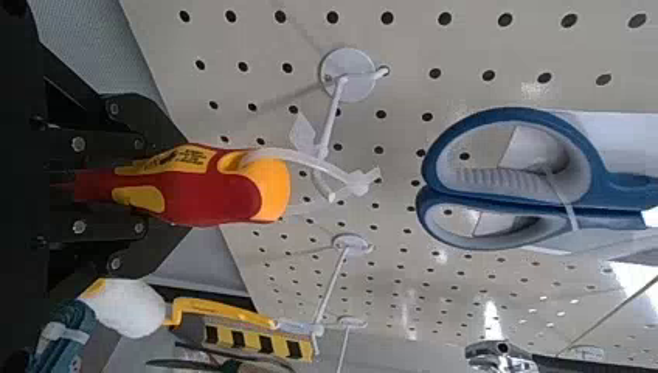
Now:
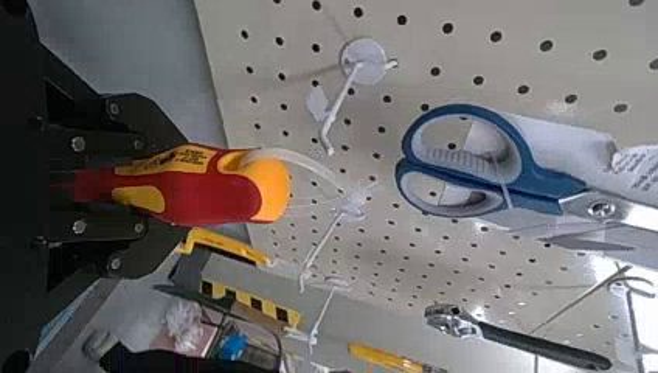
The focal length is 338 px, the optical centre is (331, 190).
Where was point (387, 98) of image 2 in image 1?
[380, 113]
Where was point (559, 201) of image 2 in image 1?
[642, 213]
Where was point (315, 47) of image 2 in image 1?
[286, 67]
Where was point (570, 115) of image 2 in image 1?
[604, 99]
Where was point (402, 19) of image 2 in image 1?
[388, 17]
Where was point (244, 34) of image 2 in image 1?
[200, 65]
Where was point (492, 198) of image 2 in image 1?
[550, 221]
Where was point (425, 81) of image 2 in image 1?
[424, 86]
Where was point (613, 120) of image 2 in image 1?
out of view
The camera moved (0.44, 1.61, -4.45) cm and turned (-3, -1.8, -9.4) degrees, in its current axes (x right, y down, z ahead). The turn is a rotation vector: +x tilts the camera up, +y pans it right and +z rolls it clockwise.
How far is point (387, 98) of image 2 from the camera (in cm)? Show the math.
In image 1: (380, 113)
Lens distortion: small
Without the rotation = (380, 113) rotated by (3, 1.8, 9.4) degrees = (405, 104)
Shift in x = 405 - 387 = 18 px
Pixels from centre = 405 - 331 = 74 px
Depth = (focal length * move right - pixels from centre * move ahead) / shift = (338 * 0.44 - 74 * (-4.45)) / 18 = (148.72 - (-329.3)) / 18 = 478.02 / 18 = 26.6 cm
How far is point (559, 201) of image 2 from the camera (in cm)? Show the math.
In image 1: (642, 213)
Lens distortion: small
Without the rotation = (642, 213) rotated by (3, 1.8, 9.4) degrees = (653, 248)
Shift in x = 653 - 559 = 94 px
Pixels from centre = 653 - 331 = 322 px
Depth = (focal length * move right - pixels from centre * move ahead) / shift = (338 * 0.44 - 322 * (-4.45)) / 94 = (148.72 - (-1432.9)) / 94 = 1581.62 / 94 = 16.8 cm
